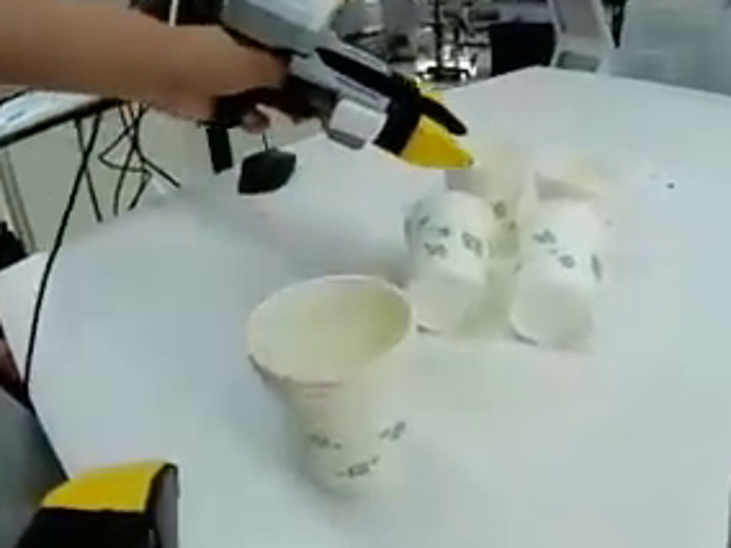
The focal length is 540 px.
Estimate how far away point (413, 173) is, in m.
0.651
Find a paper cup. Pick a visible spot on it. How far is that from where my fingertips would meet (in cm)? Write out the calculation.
Where the fingertips would meet: pixel (494, 437), depth ≈ 12.8 cm
Paper cup: pixel (559, 274), depth ≈ 33.3 cm
Forward = object depth - fingertip depth = 33.3 - 12.8 = 20.5 cm
Right of the fingertips ≈ 5.7 cm
Down from the fingertips ≈ -1.9 cm
Straight-line distance = sqrt(forward^2 + right^2 + down^2) = sqrt(20.5^2 + 5.7^2 + (-1.9)^2) = 21.4 cm
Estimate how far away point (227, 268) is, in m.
0.453
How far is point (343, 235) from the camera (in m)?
0.506
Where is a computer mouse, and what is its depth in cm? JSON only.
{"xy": [268, 171], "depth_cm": 62.9}
